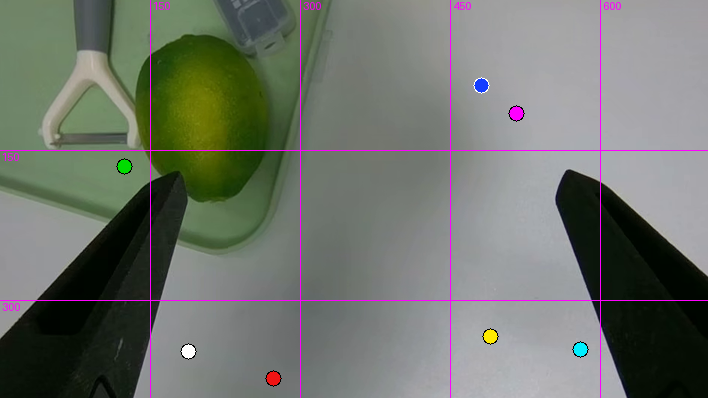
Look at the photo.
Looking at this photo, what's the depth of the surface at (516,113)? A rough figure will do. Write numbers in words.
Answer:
twenty-six centimetres
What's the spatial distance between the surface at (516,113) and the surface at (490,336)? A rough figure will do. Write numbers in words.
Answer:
twelve centimetres
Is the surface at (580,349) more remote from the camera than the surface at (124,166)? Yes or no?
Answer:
no
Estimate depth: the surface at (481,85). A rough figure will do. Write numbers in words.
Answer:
twenty-seven centimetres
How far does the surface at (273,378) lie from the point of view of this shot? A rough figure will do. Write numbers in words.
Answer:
twenty-seven centimetres
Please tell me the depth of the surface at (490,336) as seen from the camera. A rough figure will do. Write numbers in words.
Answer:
twenty-six centimetres
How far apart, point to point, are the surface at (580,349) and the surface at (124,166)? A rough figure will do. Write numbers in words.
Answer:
twenty-eight centimetres
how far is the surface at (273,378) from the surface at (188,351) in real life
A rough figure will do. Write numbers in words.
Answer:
five centimetres
